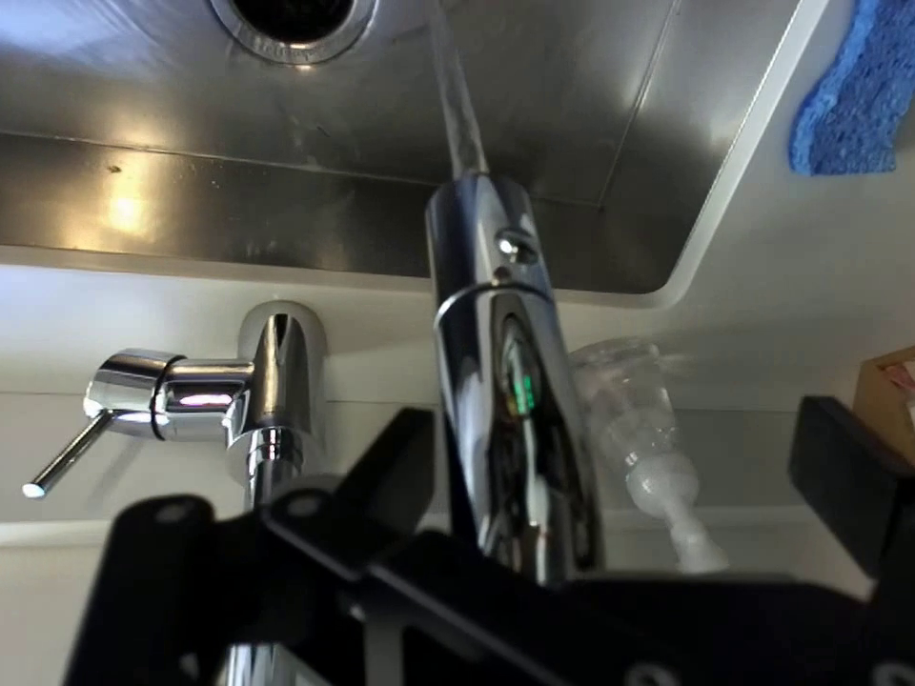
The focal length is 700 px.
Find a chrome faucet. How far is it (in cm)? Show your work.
Pixel: (246, 401)
Edges: (85, 395), (324, 408)
Size in the image = sqrt((324 - 85)^2 + (408 - 395)^2) = 239 px
Real size: about 12.6 cm
Distance from the camera = focal length * real size / size in the image = 700 * 12.6 / 239 = 36.9 cm
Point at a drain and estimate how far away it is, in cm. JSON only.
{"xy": [297, 31], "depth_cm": 50.6}
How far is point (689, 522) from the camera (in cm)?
41.3
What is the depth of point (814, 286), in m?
0.531
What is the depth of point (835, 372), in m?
0.602
